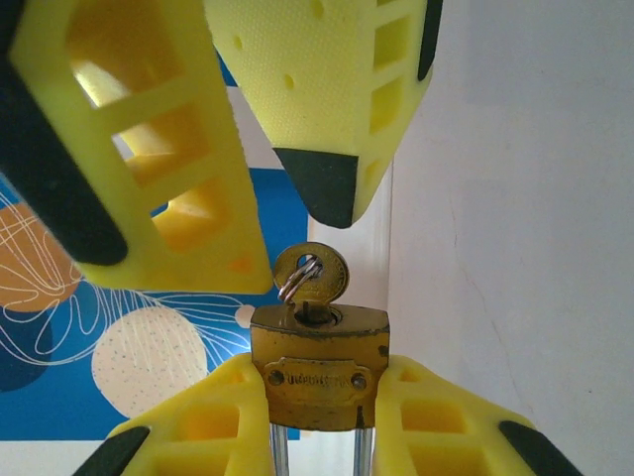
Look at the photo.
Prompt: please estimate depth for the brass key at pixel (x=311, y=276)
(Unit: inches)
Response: The depth is 3.2in.

